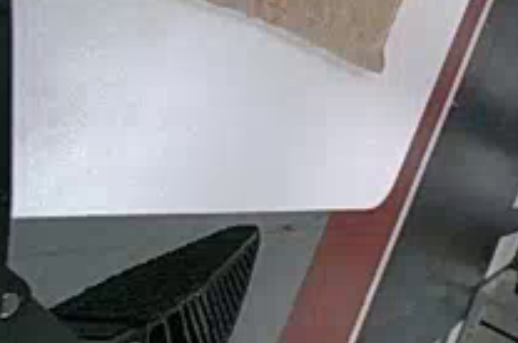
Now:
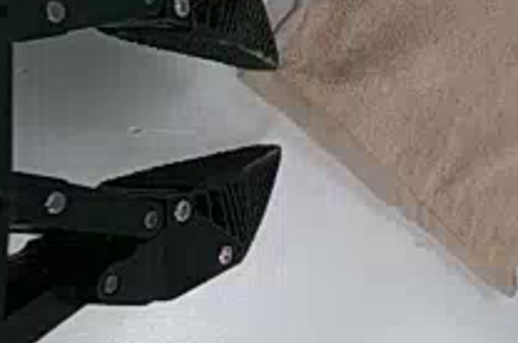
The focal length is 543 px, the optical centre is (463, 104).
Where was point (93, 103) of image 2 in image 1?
out of view
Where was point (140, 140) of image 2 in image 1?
out of view
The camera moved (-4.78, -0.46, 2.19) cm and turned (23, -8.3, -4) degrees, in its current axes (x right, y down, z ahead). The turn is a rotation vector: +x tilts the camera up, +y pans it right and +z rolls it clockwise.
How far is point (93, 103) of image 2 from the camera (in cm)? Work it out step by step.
In image 1: out of view, so can't triangulate
Estimated depth ~ 19.5 cm
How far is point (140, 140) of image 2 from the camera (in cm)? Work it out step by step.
In image 1: out of view, so can't triangulate
Estimated depth ~ 21.1 cm
